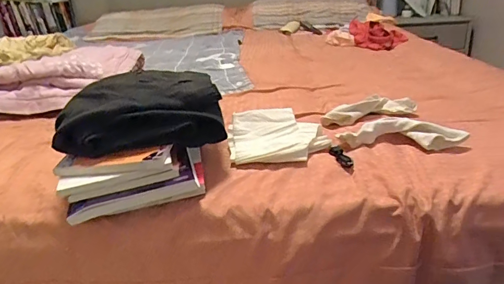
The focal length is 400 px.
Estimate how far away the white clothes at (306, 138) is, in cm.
68.3
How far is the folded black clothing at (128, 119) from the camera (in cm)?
58.0
